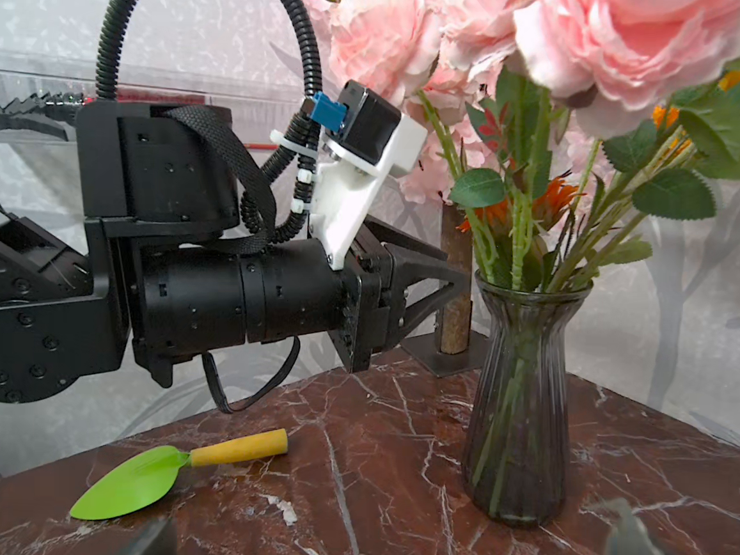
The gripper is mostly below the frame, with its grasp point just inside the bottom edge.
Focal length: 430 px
Operator: depth from camera for the vase
Robot: 387 mm
Operator: How far does the TCP still need to travel forward to reach the level of the large pink bloom?
Robot: 105 mm
Operator: Do we move right or left to line up with the green trowel?
Robot: left
